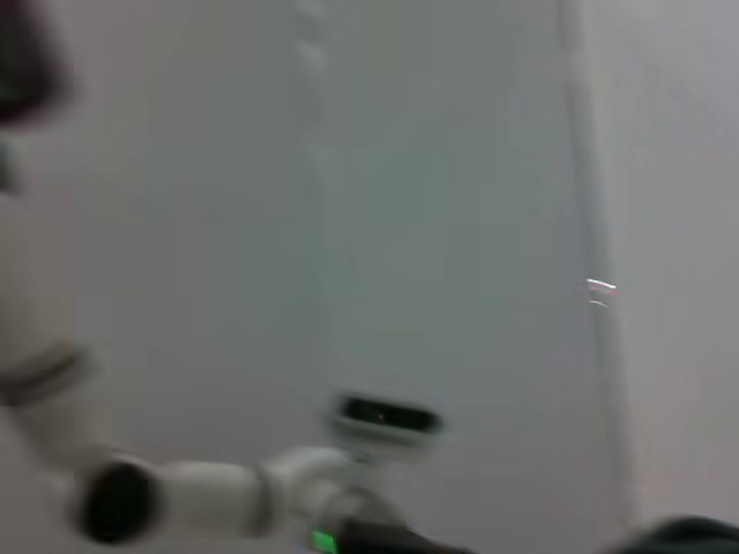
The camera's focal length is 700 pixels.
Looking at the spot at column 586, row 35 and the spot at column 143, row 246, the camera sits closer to the spot at column 143, row 246.
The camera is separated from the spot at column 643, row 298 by 84.3 centimeters.
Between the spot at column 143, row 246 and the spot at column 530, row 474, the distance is 54.7 centimeters.
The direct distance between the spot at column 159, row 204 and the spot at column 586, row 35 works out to 59.2 centimeters.
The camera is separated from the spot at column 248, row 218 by 83.9 centimeters.
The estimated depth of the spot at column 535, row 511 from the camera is 87.9 centimeters.
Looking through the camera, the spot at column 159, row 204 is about 81.5 centimeters away.
